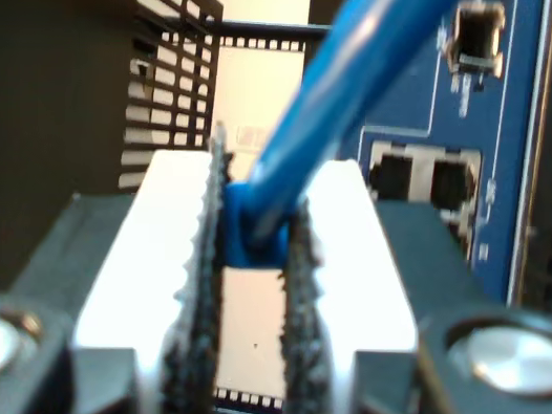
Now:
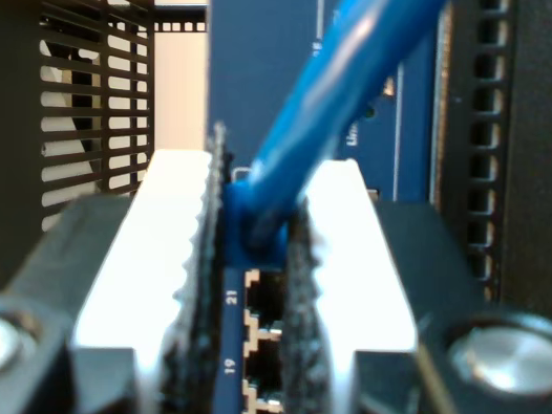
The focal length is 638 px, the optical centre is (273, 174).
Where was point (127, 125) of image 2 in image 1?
[188, 124]
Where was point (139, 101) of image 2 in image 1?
[199, 102]
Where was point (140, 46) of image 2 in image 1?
[205, 51]
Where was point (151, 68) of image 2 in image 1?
[213, 74]
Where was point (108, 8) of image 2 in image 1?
[186, 14]
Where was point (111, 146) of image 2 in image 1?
[175, 141]
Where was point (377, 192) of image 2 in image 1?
[481, 154]
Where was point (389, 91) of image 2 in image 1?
[499, 69]
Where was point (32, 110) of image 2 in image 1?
[120, 97]
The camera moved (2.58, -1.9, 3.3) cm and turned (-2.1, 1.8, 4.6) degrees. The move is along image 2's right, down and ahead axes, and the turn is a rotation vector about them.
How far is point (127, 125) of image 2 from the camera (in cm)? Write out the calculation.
Same point in image 1: (188, 124)
Lens distortion: small
Corrected for the turn = (188, 124) rotated by (2.1, -1.8, -4.6) degrees = (162, 108)
Disparity in x = 162 - 127 = 35 px
Pixels from centre = 162 - 273 = -111 px
Depth = (focal length * move right - pixels from centre * move ahead) / disparity = (638 * 2.58 - (-111) * 3.3) / 35 = (1646.04 - (-366.3)) / 35 = 2012.34 / 35 = 57.5 cm
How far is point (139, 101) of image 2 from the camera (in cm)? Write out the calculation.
Same point in image 1: (199, 102)
Lens distortion: small
Corrected for the turn = (199, 102) rotated by (2.1, -1.8, -4.6) degrees = (172, 85)
Disparity in x = 172 - 139 = 33 px
Pixels from centre = 172 - 273 = -101 px
Depth = (focal length * move right - pixels from centre * move ahead) / disparity = (638 * 2.58 - (-101) * 3.3) / 33 = (1646.04 - (-333.3)) / 33 = 1979.34 / 33 = 60.0 cm
